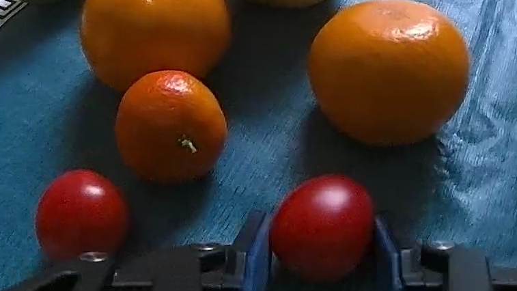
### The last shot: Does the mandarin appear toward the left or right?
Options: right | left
right

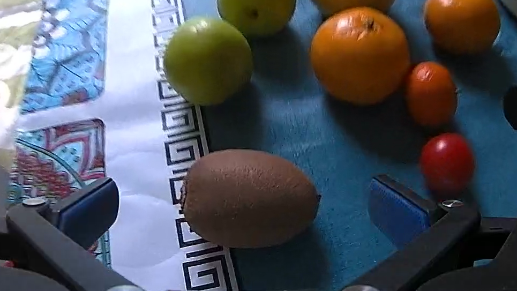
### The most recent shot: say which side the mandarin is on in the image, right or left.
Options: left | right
right

